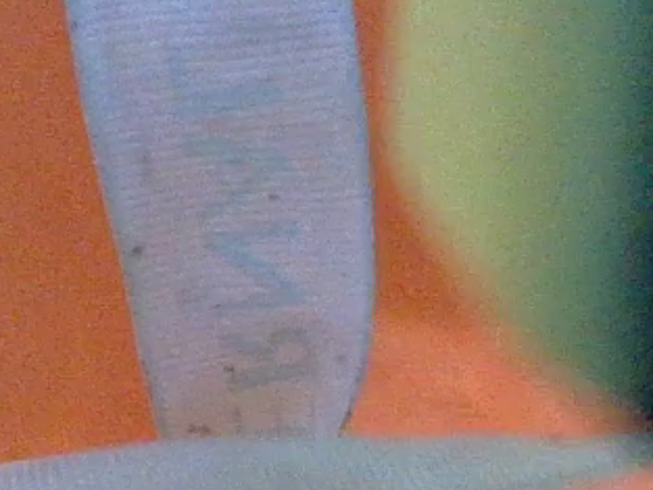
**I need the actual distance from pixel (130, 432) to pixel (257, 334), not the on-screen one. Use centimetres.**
2.3 centimetres

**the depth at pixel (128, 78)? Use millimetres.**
93 millimetres

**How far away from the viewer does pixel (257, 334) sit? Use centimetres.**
10.0 centimetres

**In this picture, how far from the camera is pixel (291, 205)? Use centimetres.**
9.8 centimetres

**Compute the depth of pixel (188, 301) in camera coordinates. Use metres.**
0.098 metres

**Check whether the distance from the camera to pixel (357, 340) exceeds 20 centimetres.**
no

